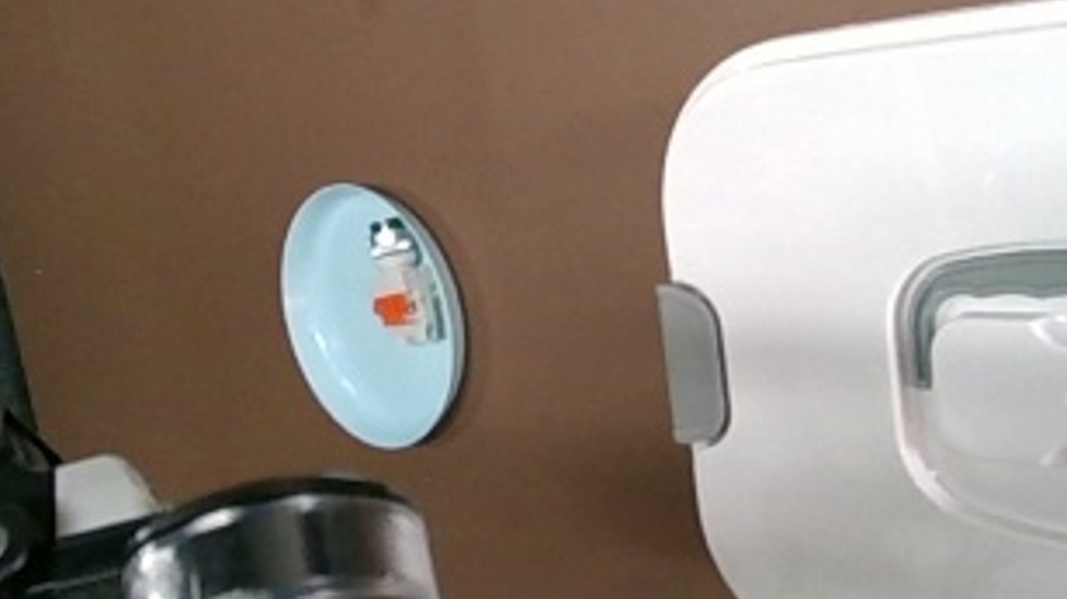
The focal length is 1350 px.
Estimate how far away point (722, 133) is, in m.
0.49
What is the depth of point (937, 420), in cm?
45.5
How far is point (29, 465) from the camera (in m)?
0.19
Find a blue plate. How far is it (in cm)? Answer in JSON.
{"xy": [372, 309], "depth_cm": 90.6}
